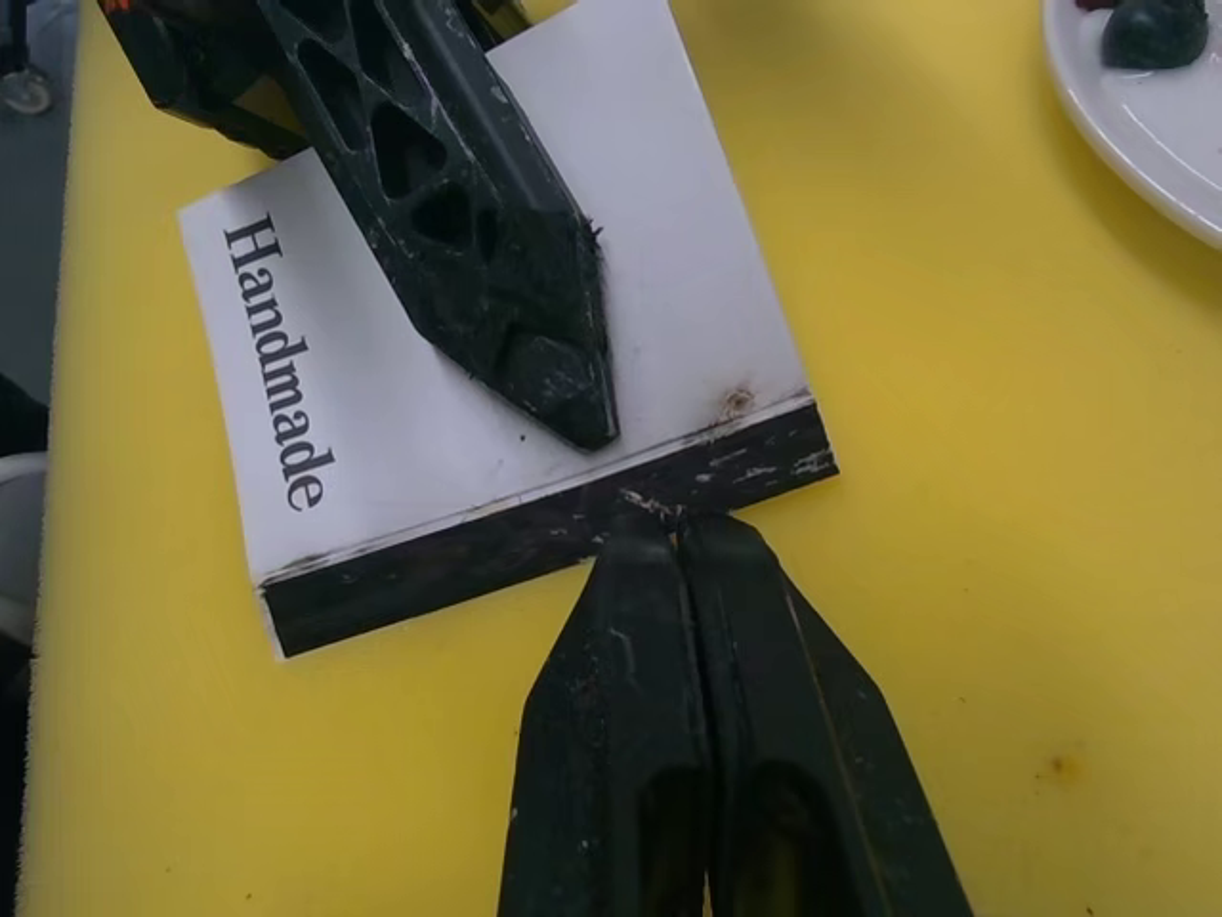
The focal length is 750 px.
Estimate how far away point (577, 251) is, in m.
0.10
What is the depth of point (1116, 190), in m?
0.12
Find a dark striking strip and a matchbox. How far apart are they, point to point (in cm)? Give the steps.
Dark striking strip: at (554, 545), depth ≈ 10.4 cm
Matchbox: at (424, 436), depth ≈ 10.7 cm
Difference in the image plane ≈ 2.4 cm
Depth difference = 10.7 − 10.4 = 0.3 cm
Total distance = √(difference in the image plane² + depth difference²) = √(2.4² + 0.3²) = 2.4 cm
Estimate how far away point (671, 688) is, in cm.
6.4
